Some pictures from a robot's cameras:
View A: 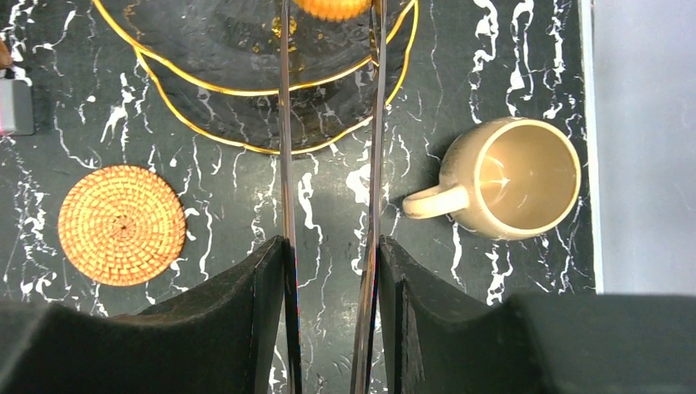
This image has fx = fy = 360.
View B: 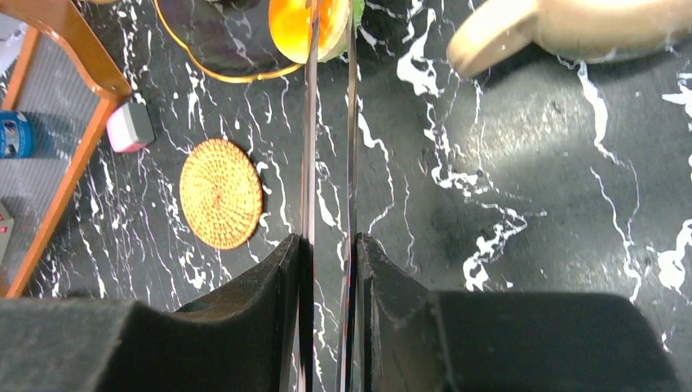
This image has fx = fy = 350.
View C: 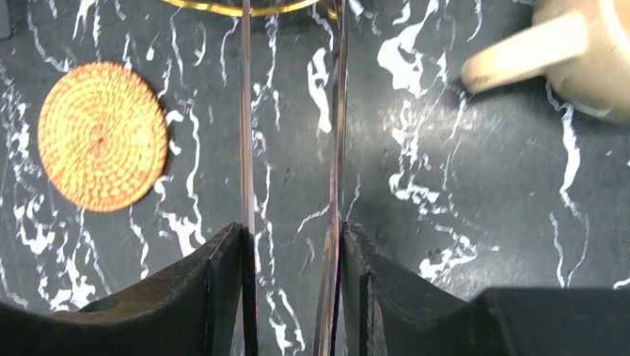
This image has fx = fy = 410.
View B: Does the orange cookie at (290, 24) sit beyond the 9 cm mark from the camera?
Yes.
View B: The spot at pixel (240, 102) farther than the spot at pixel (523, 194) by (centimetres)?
9.9 cm.
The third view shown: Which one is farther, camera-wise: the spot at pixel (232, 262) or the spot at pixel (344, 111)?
The spot at pixel (344, 111).
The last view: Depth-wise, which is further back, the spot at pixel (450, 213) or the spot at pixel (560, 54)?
The spot at pixel (450, 213).
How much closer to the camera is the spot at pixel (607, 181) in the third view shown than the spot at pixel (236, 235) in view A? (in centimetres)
10.2 cm.
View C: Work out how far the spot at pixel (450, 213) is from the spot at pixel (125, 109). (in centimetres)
23.2 cm.
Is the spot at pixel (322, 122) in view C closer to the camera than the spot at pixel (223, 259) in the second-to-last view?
Yes.
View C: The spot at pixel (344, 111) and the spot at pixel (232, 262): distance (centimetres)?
15.8 cm.
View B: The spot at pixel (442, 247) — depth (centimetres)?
25.5 cm.
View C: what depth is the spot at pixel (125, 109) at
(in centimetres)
28.7 cm.
